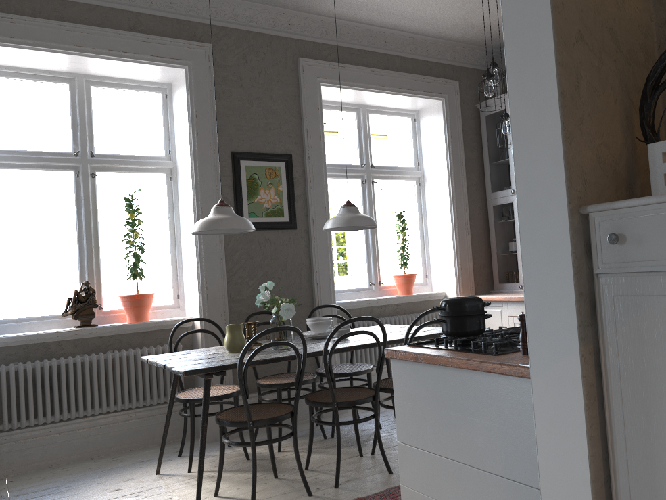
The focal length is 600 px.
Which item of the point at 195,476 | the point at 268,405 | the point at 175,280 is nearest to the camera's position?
the point at 268,405

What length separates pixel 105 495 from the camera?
3.44 meters

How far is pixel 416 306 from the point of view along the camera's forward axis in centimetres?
574

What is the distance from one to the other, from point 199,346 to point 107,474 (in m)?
1.05

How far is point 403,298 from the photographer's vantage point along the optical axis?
221 inches

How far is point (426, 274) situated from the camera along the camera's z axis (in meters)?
6.05

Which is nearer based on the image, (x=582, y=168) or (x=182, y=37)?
(x=582, y=168)

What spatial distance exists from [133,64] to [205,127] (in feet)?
2.15

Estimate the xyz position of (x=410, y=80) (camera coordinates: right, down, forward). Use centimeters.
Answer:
(72, -159, 558)

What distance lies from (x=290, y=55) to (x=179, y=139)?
1.17m

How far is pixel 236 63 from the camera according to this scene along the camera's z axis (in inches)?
187

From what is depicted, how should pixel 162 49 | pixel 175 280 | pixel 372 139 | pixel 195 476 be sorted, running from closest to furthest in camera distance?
pixel 195 476, pixel 162 49, pixel 175 280, pixel 372 139

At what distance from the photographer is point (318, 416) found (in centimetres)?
422

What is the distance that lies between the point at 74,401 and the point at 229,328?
1315 millimetres

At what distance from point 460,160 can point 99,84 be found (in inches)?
129

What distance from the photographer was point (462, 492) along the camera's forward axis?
2.00 m

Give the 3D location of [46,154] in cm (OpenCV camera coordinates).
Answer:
(-205, -68, 439)

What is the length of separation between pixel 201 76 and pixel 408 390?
10.6 feet

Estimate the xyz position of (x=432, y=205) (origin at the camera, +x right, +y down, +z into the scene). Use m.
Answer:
(1.00, -0.45, 5.98)

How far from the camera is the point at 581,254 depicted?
1531 mm

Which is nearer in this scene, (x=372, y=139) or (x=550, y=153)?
(x=550, y=153)

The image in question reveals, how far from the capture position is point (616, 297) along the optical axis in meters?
1.46
